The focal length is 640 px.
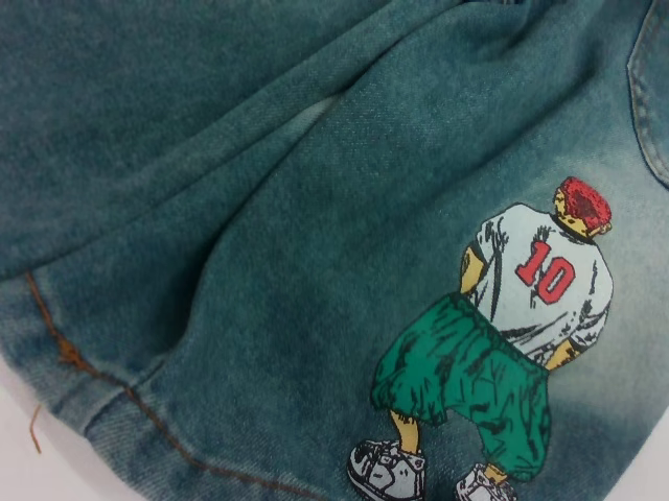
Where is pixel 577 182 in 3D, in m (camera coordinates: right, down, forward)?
(0.110, -0.032, 0.284)

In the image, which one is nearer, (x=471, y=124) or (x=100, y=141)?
(x=100, y=141)

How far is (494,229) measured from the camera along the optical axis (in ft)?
0.837

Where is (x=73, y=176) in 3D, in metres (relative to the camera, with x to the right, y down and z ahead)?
(-0.080, -0.024, 0.201)

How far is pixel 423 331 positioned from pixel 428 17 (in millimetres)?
133

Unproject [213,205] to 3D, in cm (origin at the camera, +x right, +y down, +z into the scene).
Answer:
(-3.7, -1.6, 20.8)

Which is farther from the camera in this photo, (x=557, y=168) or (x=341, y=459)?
(x=557, y=168)

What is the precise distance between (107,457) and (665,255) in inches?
9.79

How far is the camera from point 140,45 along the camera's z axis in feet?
0.738

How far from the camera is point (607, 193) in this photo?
0.289 m

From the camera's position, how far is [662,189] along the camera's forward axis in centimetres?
30.6

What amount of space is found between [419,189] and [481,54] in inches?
3.22

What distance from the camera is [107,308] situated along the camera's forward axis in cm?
18.7

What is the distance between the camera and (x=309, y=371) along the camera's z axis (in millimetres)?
207

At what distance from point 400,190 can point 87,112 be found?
0.370ft

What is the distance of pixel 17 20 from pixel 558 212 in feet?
0.713

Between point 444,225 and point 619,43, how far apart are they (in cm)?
16.7

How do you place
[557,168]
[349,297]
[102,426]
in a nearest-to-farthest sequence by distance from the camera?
[102,426], [349,297], [557,168]

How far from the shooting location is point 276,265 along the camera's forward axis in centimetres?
21.2

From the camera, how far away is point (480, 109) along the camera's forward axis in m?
0.270

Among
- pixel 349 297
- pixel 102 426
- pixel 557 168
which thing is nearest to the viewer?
pixel 102 426

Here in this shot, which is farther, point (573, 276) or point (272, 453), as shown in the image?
point (573, 276)

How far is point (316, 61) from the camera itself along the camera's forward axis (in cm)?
24.1
